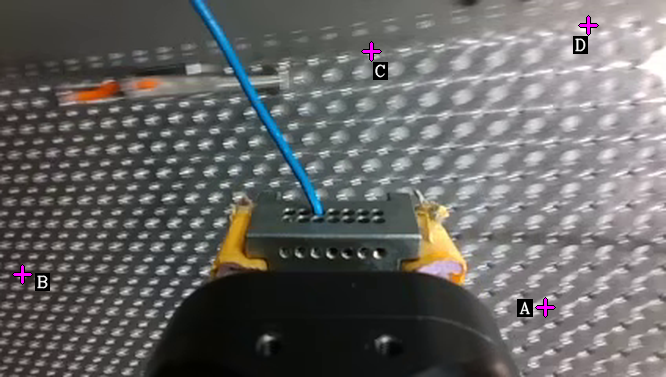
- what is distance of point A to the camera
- 12.1 inches
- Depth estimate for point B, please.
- 16.9 inches
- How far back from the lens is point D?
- 10.2 inches
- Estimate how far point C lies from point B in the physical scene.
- 14.6 inches
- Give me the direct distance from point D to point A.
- 6.8 inches
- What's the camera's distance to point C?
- 11.6 inches
